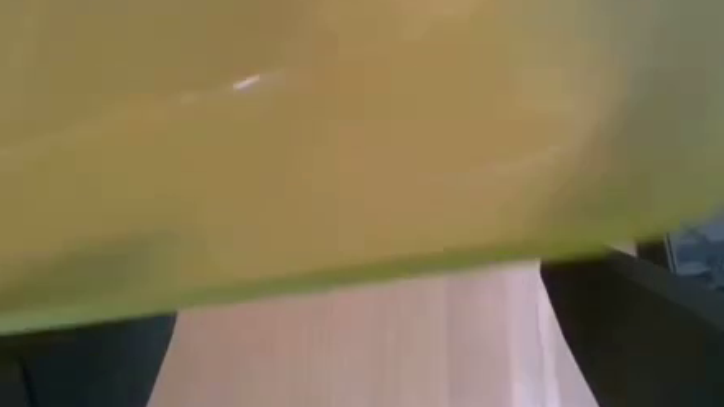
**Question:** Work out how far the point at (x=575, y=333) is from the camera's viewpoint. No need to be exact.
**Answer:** approx. 10 centimetres

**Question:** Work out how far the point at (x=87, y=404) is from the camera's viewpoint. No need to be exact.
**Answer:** approx. 7 centimetres

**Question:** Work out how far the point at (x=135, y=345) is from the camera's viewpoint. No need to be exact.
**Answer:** approx. 9 centimetres

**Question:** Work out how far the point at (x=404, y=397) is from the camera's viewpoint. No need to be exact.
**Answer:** approx. 21 centimetres

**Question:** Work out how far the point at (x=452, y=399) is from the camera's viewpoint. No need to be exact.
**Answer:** approx. 23 centimetres

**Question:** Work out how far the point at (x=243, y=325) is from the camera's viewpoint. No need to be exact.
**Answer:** approx. 17 centimetres

